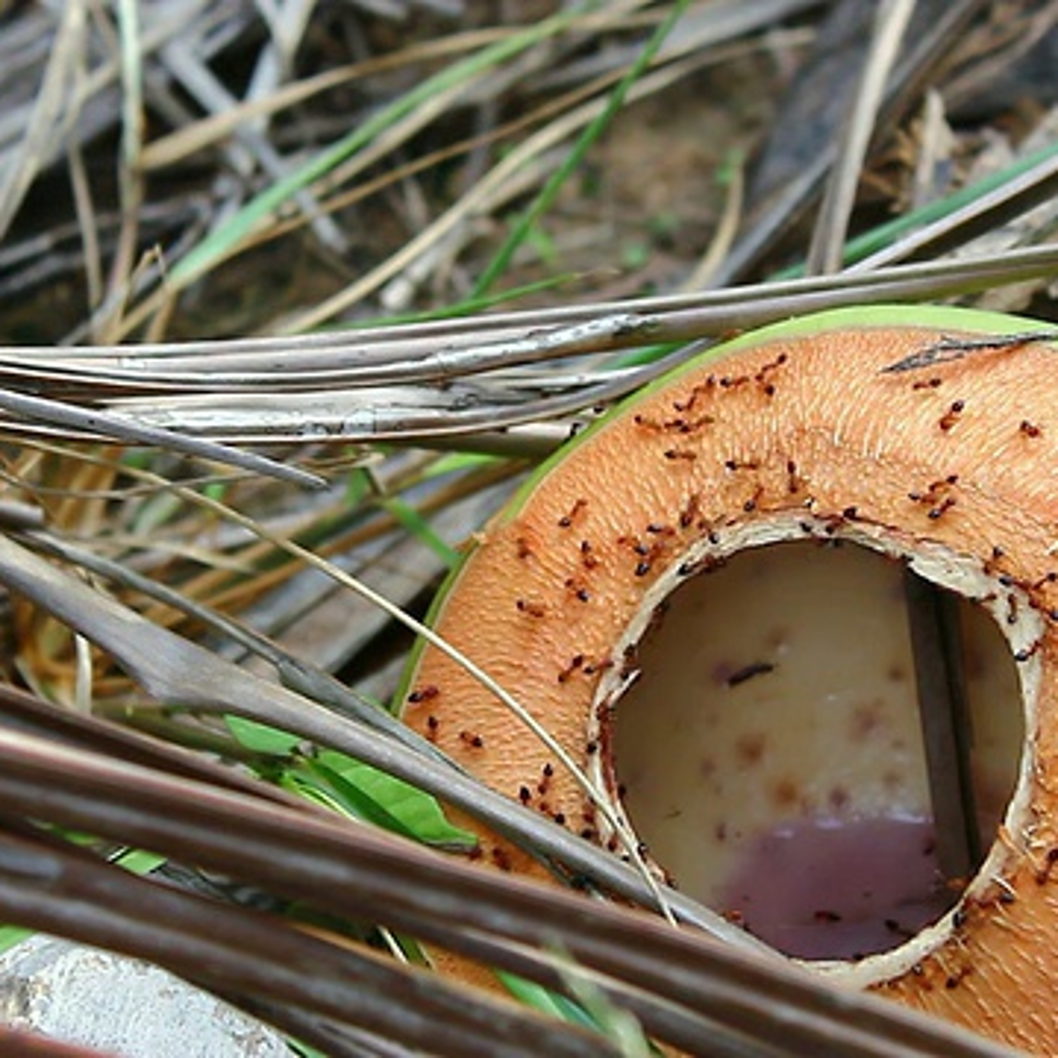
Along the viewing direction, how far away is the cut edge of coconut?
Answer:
0.40 metres.
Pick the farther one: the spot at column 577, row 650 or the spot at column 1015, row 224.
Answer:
The spot at column 1015, row 224.
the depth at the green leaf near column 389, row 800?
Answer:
0.41 metres.
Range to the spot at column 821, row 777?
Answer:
0.47 metres.
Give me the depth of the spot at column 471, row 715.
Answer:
0.42 metres.
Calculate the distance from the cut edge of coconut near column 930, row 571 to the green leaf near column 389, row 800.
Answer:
0.08 metres.
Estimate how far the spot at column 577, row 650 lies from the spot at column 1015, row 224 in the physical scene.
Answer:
0.14 metres.
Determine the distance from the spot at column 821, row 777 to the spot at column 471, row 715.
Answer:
0.08 metres.
